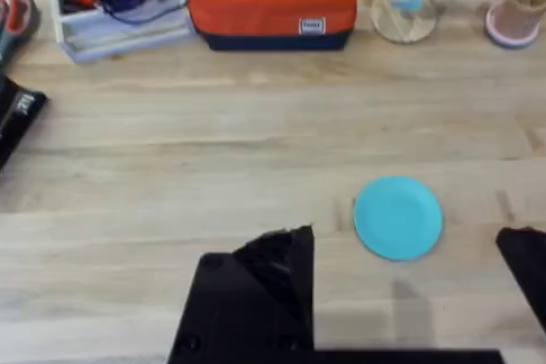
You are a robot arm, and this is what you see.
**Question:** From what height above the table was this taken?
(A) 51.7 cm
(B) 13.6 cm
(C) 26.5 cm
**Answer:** (A) 51.7 cm

